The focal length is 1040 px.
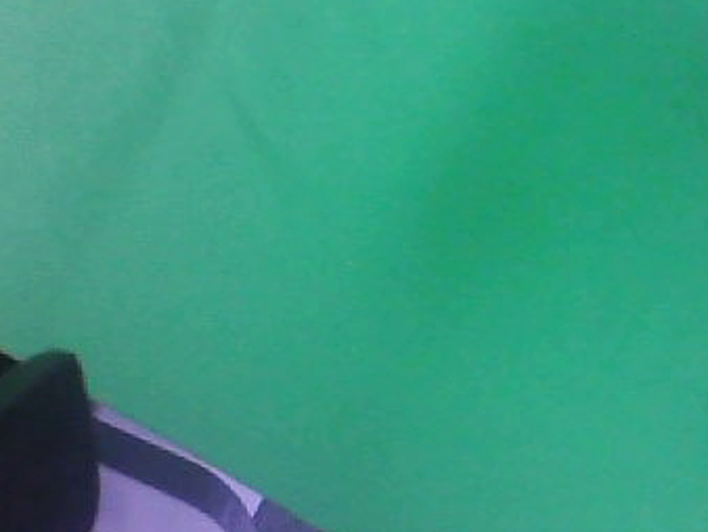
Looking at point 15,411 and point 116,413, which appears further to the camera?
point 116,413

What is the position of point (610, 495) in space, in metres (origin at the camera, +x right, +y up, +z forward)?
(0.087, -0.077, 0.359)

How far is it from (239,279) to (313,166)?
0.143 ft

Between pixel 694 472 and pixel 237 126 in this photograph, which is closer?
pixel 237 126

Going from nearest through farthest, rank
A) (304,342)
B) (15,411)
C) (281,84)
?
(15,411) → (281,84) → (304,342)

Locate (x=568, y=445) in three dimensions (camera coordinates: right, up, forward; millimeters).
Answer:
(72, -59, 354)

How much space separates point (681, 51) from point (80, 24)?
0.599 ft

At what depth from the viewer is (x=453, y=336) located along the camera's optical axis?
34.3 centimetres

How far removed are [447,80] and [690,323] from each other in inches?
4.47

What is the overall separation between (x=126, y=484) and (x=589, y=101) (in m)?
0.371

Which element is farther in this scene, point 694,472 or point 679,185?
point 694,472

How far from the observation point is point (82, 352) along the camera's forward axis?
350 mm

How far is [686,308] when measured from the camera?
33.7cm

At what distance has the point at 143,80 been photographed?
0.322 meters

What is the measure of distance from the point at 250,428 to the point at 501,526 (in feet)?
0.297

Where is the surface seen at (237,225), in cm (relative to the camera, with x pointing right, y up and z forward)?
(-3.6, 1.3, 33.5)

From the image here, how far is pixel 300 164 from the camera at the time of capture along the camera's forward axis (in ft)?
1.076

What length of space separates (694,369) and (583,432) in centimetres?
4.2

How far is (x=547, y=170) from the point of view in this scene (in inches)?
12.81

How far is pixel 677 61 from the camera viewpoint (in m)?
0.313

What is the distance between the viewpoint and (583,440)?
353mm

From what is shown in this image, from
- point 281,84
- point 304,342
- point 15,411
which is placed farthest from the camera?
point 304,342

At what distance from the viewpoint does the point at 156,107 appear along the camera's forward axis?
12.78 inches
